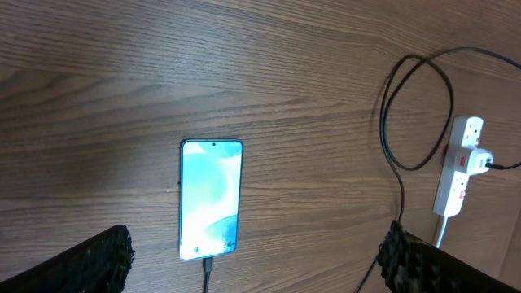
<question>Which side of the white adapter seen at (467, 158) is the inner side, facing the phone, in the image, left or right?</question>
<answer>left</answer>
<question>If this photo were mirrored by mistake, on which side of the phone would the white adapter appear, right or left?</question>
<answer>left</answer>
<question>With only the camera's flash as light, would the white adapter receive more flash light than the phone?</question>
<answer>no</answer>
<question>In a camera coordinate system whose z axis points into the scene, would the phone sit at a lower z than the white adapter?</question>
<answer>yes</answer>
